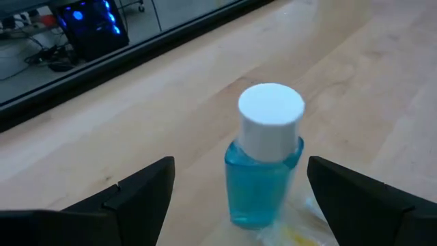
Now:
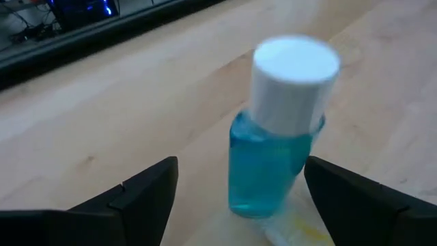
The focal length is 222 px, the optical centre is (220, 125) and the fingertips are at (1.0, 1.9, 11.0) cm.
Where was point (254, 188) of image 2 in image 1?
[248, 203]
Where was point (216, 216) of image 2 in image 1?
[218, 227]
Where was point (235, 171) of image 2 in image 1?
[231, 190]
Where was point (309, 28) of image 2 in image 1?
[304, 47]
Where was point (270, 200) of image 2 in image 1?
[265, 213]
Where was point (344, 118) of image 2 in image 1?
[335, 134]
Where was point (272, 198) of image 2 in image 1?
[266, 211]
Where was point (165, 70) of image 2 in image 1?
[171, 94]
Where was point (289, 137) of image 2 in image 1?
[273, 162]
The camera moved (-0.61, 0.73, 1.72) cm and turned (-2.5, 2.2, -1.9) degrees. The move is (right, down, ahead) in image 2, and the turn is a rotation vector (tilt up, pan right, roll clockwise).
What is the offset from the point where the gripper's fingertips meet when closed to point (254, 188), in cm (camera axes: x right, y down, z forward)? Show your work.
Match in image 1: (248, 203)
Lens distortion: small
Corrected for the turn = (248, 203) rotated by (2.5, -2.2, 1.9) degrees = (237, 193)
Shift in x = 237 − 254 = -17 px
Pixels from centre = 237 − 220 = 17 px
Depth = (focal length × move right − pixels from centre × move ahead) / shift = (222 × (-0.61) − 17 × 1.72) / (-17) = (-135.42 − 29.24) / (-17) = -164.66 / (-17) = 9.7 cm
Right of the camera = (x − centre x) × depth / focal length = (254 − 220) × 9.7 / 222 = 1.5 cm
Down from the camera = (y − centre y) × depth / focal length = (188 − 125) × 9.7 / 222 = 2.8 cm
From the fingertips = (right, down, depth) − fingertips = (1.5, 2.8, 9.7) − (1.0, 1.9, 11.0) = (0.5, 0.9, -1.3) cm
Between the fingers? yes
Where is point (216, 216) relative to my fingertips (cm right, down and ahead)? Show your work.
Match in image 1: (218, 227)
Lens distortion: small
Corrected for the turn = (218, 227) rotated by (2.5, -2.2, 1.9) degrees = (206, 215)
Shift in x = 206 − 216 = -10 px
Pixels from centre = 206 − 220 = -14 px
Depth = (focal length × move right − pixels from centre × move ahead) / shift = (222 × (-0.61) − (-14) × 1.72) / (-10) = (-135.42 − (-24.08)) / (-10) = -111.34 / (-10) = 11.1 cm
Right of the camera = (x − centre x) × depth / focal length = (216 − 220) × 11.1 / 222 = -0.2 cm
Down from the camera = (y − centre y) × depth / focal length = (216 − 125) × 11.1 / 222 = 4.5 cm
From the fingertips = (right, down, depth) − fingertips = (-0.2, 4.5, 11.1) − (1.0, 1.9, 11.0) = (-1.2, 2.6, 0.1) cm
Between the fingers? no
